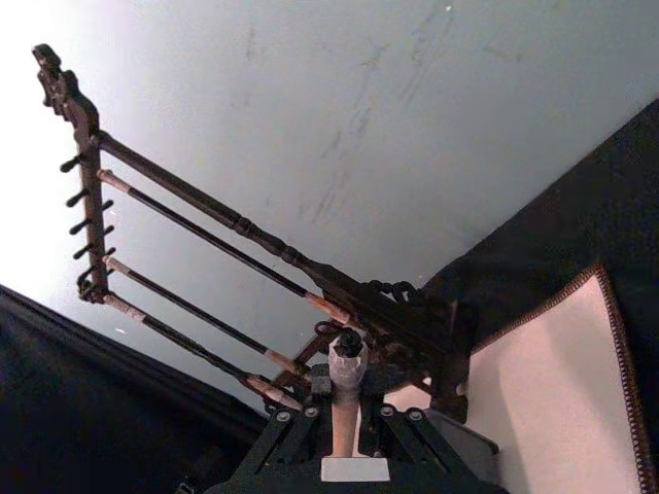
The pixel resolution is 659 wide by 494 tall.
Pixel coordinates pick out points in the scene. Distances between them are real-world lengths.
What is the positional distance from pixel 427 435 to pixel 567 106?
0.941 feet

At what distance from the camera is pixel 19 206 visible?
74.0 centimetres

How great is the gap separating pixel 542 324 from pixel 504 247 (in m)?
0.12

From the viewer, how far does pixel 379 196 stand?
433 mm

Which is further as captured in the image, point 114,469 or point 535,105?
point 114,469

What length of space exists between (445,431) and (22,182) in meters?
0.76

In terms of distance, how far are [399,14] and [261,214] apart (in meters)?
0.29

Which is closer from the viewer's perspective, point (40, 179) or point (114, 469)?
point (40, 179)

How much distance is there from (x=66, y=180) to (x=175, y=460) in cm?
76.7

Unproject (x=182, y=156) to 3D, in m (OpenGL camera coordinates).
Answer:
(-0.175, 0.110, -0.491)

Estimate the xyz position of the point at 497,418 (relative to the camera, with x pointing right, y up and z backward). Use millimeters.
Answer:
(105, -105, -248)

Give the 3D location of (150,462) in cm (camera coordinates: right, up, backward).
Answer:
(-44.3, -54.1, -100.9)

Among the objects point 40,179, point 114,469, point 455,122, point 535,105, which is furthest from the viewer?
point 114,469

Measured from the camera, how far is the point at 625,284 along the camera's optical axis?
0.680 feet

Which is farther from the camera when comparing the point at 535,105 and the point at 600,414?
the point at 535,105

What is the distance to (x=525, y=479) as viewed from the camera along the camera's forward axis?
0.20 m

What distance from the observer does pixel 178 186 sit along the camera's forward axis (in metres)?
0.29

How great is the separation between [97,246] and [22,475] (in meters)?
0.85

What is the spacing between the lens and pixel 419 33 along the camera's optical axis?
30.5 cm

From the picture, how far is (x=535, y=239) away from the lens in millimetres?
318

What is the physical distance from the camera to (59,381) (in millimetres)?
1034

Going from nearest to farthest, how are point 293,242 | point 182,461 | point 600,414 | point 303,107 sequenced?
point 600,414, point 303,107, point 293,242, point 182,461

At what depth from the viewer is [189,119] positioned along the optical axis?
17.53 inches
